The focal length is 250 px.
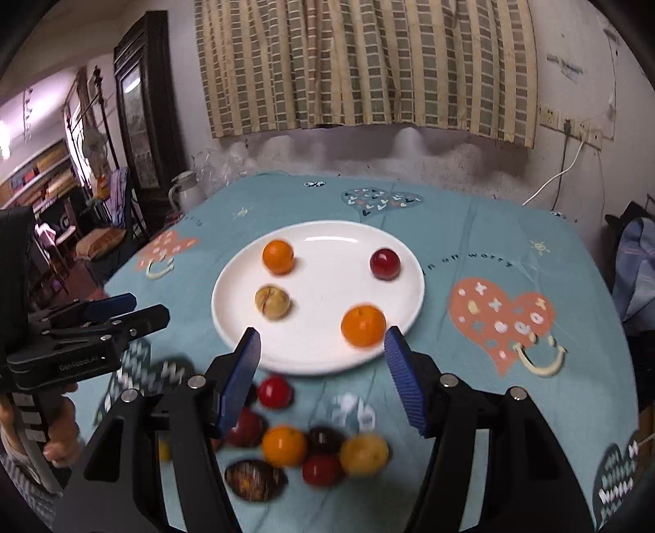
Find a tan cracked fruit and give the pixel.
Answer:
(272,302)

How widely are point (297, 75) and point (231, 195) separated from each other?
1.856 ft

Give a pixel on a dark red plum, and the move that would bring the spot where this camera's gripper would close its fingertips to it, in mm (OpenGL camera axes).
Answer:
(385, 263), offset (74, 41, -173)

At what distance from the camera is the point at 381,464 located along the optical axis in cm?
14.2

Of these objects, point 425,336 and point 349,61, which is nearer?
point 425,336

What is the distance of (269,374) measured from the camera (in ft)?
0.78

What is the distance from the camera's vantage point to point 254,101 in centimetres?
95.5

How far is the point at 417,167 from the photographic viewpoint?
929 mm

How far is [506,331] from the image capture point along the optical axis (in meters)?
0.22

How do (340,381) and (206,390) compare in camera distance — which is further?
(340,381)

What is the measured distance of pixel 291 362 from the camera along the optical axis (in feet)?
0.78

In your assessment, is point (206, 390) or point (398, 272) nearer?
point (206, 390)

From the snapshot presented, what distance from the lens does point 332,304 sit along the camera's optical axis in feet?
0.99

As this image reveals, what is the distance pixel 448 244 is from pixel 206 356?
0.37m

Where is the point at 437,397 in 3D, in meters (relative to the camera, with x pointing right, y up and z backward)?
(0.037, -0.043, -0.069)

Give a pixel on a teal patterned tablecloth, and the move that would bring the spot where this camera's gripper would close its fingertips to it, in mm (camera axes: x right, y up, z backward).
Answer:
(471, 246), offset (230, 70, -217)

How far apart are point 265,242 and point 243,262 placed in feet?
0.16

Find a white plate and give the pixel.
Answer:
[328,357]

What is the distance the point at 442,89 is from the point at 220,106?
1.04 m

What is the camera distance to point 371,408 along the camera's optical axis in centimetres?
19.7

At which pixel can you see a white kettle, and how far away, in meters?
(186, 193), 0.918 meters

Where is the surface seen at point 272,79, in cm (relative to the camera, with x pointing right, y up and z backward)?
(-23.1, 83.8, -87.5)
